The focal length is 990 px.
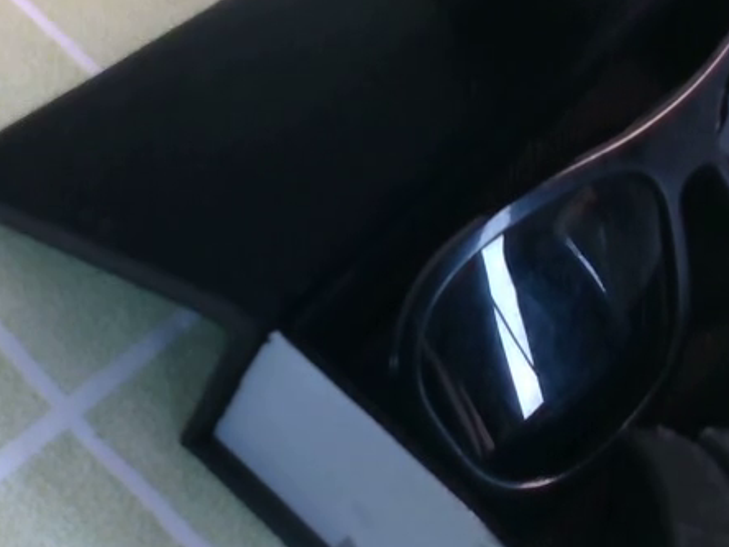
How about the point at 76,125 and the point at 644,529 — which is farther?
the point at 76,125

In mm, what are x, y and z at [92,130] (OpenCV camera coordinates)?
(-44, -23, 159)

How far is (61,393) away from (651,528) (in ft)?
0.288

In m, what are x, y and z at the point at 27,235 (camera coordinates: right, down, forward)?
(-0.053, -0.006, 0.153)

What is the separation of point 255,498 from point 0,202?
0.058 m

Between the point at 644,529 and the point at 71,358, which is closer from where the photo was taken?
the point at 644,529

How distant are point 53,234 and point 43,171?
0.043 ft

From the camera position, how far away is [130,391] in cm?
14.6

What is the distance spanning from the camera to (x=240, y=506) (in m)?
0.144

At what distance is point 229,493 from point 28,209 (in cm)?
5.2

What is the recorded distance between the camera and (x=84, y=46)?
0.177m

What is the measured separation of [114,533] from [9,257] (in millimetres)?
46

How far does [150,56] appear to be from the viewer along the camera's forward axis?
17.3 cm

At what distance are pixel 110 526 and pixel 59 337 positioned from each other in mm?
29

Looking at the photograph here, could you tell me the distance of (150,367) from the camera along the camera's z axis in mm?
150

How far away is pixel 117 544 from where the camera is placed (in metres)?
0.135

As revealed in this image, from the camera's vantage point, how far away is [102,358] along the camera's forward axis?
0.483 ft

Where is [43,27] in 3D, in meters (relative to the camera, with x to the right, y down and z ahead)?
(-0.057, -0.044, 0.176)

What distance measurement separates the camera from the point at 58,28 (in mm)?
177

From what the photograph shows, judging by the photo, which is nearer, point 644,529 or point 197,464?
point 644,529

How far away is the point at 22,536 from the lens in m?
0.130
